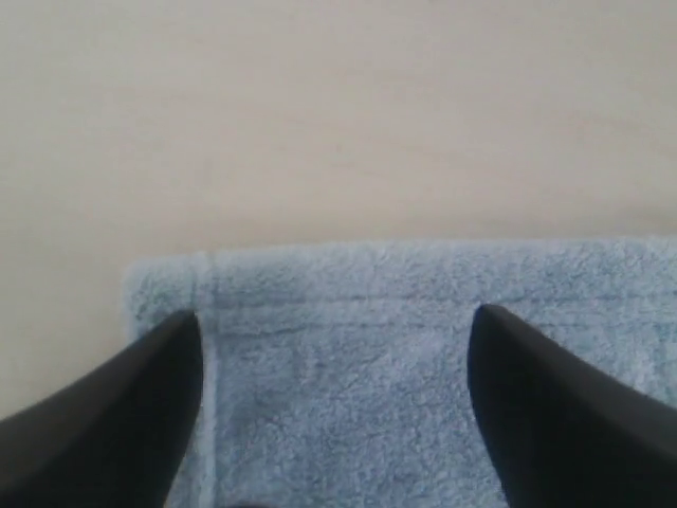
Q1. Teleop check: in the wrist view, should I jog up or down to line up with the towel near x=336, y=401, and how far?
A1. Should be 1.8 centimeters down.

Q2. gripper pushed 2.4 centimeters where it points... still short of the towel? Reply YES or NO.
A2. NO.

